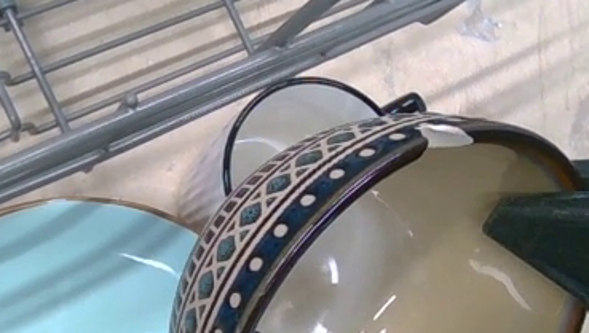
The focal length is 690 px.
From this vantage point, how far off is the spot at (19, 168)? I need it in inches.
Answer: 8.0
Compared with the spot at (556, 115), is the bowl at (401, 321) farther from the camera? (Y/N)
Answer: N
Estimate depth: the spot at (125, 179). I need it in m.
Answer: 0.364
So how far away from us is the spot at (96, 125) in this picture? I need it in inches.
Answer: 8.5
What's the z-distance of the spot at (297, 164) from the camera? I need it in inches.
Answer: 5.2
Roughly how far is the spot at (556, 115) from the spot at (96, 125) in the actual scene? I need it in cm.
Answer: 36.7
